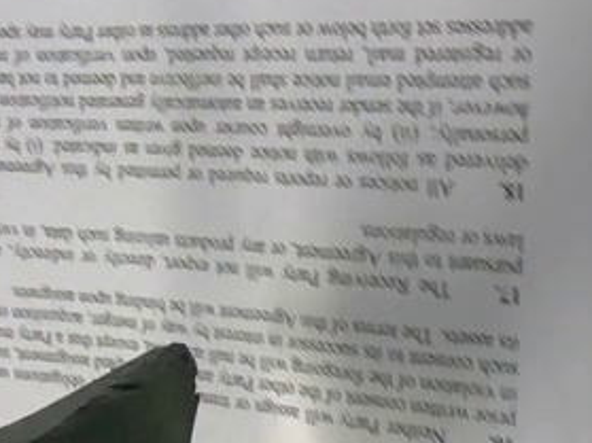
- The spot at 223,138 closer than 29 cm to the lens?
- Yes
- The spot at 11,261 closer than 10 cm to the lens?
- No
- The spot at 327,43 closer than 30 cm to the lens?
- Yes
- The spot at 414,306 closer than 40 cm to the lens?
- Yes
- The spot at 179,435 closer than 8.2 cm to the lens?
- No
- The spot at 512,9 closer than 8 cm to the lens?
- No
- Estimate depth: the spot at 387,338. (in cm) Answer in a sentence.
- I'd say 17.0 cm.
